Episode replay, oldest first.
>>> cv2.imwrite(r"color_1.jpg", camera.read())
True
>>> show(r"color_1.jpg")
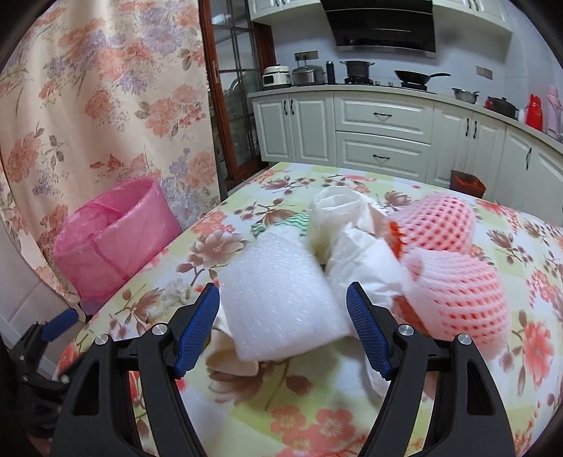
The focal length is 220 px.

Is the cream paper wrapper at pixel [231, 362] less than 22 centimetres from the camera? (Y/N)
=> Y
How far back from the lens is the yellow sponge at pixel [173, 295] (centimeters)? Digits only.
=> 18.0
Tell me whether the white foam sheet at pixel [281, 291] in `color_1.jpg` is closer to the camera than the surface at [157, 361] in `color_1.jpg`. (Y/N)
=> N
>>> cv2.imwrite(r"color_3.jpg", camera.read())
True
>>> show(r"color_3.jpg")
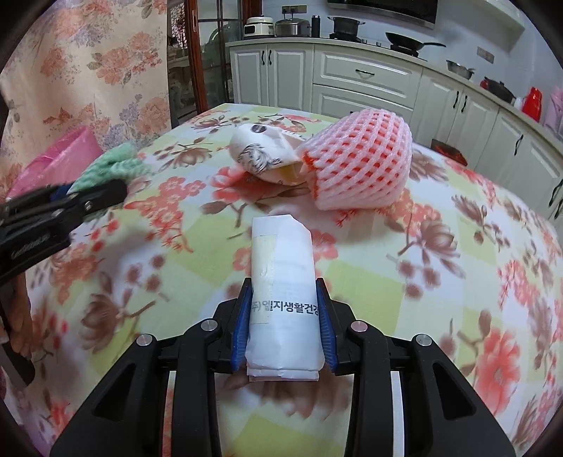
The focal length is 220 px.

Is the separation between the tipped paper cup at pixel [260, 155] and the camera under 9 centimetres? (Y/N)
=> N
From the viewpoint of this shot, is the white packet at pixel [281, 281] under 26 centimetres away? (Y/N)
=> Y
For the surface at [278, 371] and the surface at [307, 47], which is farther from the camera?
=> surface at [307, 47]
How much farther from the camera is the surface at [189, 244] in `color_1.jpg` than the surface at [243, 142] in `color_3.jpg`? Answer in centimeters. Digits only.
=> 11.5
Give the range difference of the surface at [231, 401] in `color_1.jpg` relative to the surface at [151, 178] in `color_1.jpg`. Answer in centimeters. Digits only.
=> -20.8
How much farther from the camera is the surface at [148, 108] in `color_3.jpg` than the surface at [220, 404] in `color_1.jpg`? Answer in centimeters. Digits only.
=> 35.2
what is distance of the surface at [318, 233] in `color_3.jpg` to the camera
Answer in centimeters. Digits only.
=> 16.4
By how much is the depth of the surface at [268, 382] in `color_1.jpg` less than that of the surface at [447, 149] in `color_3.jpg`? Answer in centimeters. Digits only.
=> 88.6
